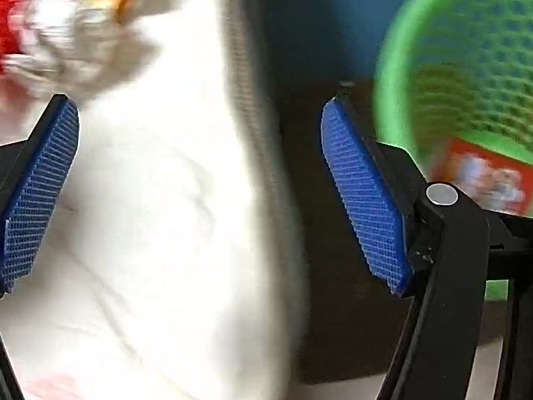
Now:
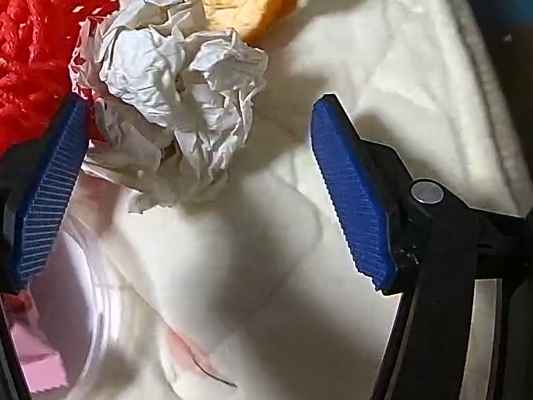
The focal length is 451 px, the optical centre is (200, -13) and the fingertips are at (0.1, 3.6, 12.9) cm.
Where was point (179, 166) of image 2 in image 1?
[69, 76]
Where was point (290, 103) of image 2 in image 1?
[125, 57]
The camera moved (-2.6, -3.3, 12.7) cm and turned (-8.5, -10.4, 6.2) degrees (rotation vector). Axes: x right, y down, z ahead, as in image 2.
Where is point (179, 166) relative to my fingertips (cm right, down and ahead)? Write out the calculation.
Same point in image 1: (69, 76)
Lens distortion: small
Corrected for the turn = (69, 76) rotated by (8.5, 10.4, -6.2) degrees = (162, 15)
Shift in y = 15 - 166 = -151 px
Pixels from centre = 15 - (-13) = 28 px
Depth = (focal length * move down - pixels from centre * move ahead) / shift = (451 * (-3.3) - 28 * 12.7) / (-151) = (-1488.3 - 355.6) / (-151) = -1843.9 / (-151) = 12.2 cm
Right of the camera ≈ -0.6 cm
Down from the camera ≈ 5.2 cm
From the fingertips = (right, down, depth) - fingertips = (-0.6, 5.2, 12.2) - (0.1, 3.6, 12.9) = (-0.7, 1.6, -0.7) cm
Between the fingers? maybe
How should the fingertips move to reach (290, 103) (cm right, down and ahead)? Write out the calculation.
Same point in image 1: (125, 57)
Lens distortion: small
Corrected for the turn = (125, 57) rotated by (8.5, 10.4, -6.2) degrees = (212, -8)
Shift in y = -8 - 103 = -111 px
Pixels from centre = -8 - (-13) = 5 px
Depth = (focal length * move down - pixels from centre * move ahead) / shift = (451 * (-3.3) - 5 * 12.7) / (-111) = (-1488.3 - 63.5) / (-111) = -1551.8 / (-111) = 14.0 cm
Right of the camera = (x - centre x) * depth / focal length = (290 - 200) * 14.0 / 451 = 2.8 cm
Down from the camera = (y - centre y) * depth / focal length = (103 - (-13)) * 14.0 / 451 = 3.6 cm
From the fingertips = (right, down, depth) - fingertips = (2.8, 3.6, 14.0) - (0.1, 3.6, 12.9) = (2.7, 0.0, 1.1) cm
Between the fingers? maybe
